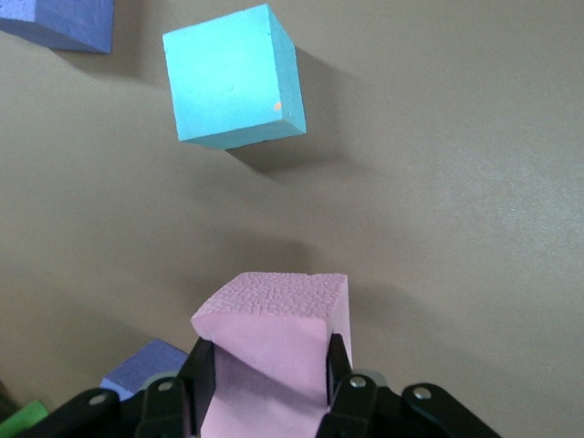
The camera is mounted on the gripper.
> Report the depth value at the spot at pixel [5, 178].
299 mm
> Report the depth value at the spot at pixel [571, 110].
200 mm
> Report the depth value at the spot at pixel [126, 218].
276 mm
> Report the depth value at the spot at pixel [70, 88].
274 mm
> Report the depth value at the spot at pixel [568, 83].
199 mm
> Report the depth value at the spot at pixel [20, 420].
314 mm
